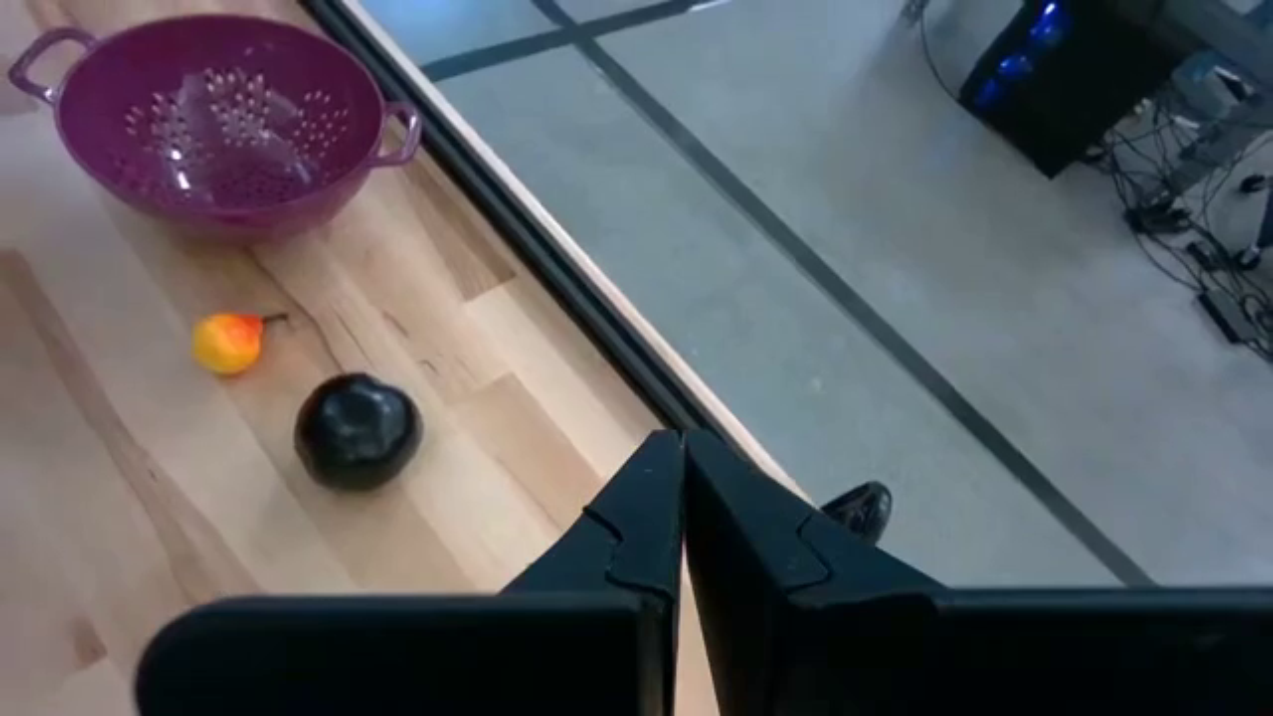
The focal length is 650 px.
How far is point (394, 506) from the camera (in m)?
0.33
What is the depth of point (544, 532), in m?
0.34
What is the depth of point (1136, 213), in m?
2.21
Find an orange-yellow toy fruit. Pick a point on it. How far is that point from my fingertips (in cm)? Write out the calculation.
Where the fingertips would meet: at (696, 464), depth: about 10.9 cm
Orange-yellow toy fruit: at (227, 331), depth: about 32.4 cm
Ahead = object depth - fingertip depth = 32.4 - 10.9 = 21.5 cm
Right of the fingertips: about -21.4 cm
Down from the fingertips: about -3.0 cm
Distance = sqrt(ahead^2 + right^2 + down^2) = sqrt(21.5^2 + (-21.4)^2 + (-3.0)^2) = 30.5 cm
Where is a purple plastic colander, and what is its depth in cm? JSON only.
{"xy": [223, 112], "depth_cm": 38.0}
